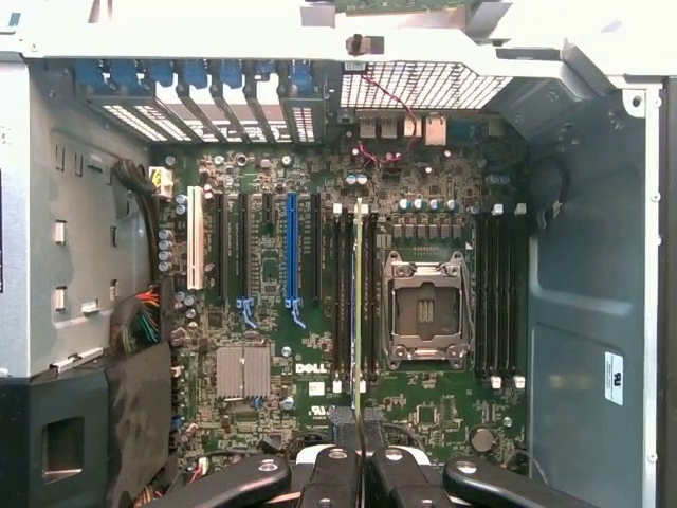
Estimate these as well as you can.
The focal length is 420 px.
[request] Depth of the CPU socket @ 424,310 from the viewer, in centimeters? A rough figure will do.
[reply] The estimated depth of the CPU socket @ 424,310 from the camera is 36 cm.
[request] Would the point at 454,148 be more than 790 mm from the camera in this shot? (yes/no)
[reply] No
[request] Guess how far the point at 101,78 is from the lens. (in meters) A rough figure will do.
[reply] The z-distance from the camera to the point at 101,78 is 0.24 m.
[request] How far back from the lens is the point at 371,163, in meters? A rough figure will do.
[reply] From the lens, the point at 371,163 is about 0.36 m away.
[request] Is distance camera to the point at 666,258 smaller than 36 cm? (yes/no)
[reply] Yes
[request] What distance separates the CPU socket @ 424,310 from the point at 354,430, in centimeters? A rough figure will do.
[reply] The Euclidean distance from the CPU socket @ 424,310 to the point at 354,430 measures 25 cm.
